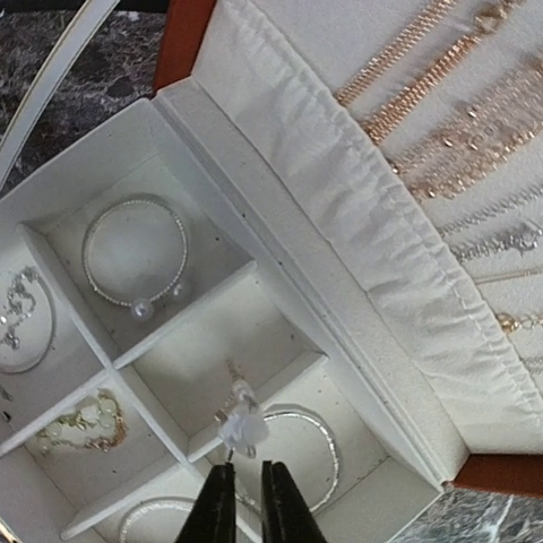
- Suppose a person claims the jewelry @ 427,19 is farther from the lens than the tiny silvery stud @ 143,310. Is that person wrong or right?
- Wrong
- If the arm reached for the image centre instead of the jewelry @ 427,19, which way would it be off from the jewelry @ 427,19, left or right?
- Left
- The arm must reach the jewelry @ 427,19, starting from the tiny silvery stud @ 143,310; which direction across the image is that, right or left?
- Right
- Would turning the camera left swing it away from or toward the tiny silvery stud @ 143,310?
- Toward
